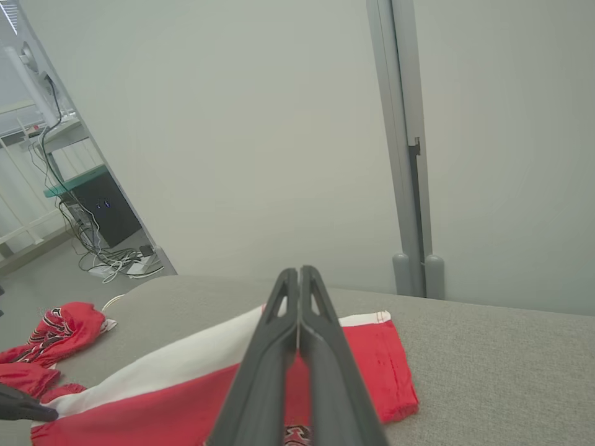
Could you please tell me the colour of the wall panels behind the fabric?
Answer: Off-white
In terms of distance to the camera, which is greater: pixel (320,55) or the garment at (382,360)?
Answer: pixel (320,55)
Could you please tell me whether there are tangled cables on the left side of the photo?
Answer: Yes, there are tangled cables on the left side.
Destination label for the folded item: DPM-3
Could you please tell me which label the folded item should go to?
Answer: DPM-3
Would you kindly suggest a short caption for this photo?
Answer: Robot gripper over fabric on a grey surface
